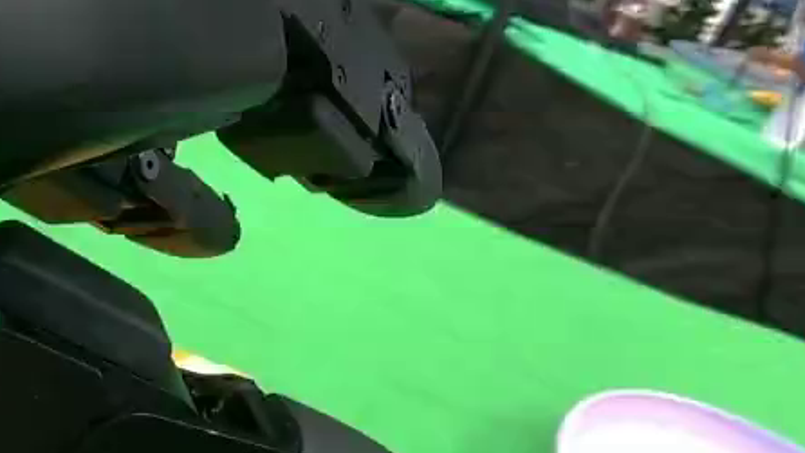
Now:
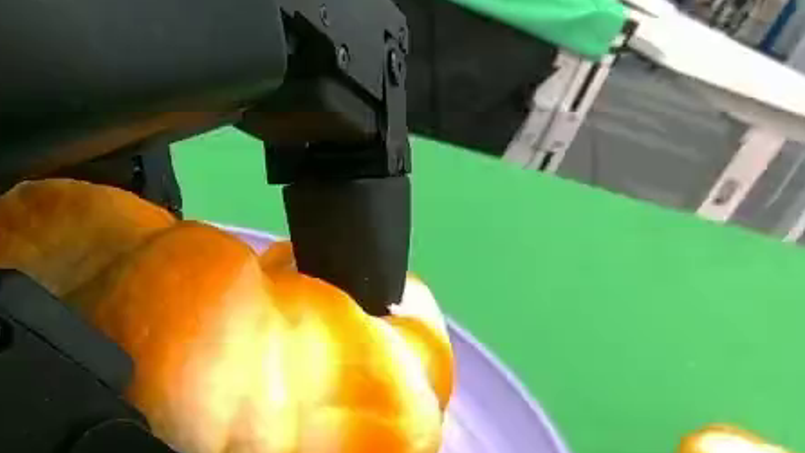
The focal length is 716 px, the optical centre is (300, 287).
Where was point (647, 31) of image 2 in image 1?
out of view
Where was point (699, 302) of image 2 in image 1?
out of view
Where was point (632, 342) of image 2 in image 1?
out of view
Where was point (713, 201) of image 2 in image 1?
out of view
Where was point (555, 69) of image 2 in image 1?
out of view
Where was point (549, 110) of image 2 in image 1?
out of view
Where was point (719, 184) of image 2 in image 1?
out of view
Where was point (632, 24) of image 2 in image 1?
out of view
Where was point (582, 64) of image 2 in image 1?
out of view
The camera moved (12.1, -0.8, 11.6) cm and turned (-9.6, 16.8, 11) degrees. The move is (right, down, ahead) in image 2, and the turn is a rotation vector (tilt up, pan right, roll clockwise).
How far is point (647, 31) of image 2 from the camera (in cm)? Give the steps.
Match in image 1: out of view, so can't triangulate
Depth by eye ≈ 109.4 cm
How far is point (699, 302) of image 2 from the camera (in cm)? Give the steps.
Match in image 1: out of view, so can't triangulate
Depth by eye ≈ 41.5 cm
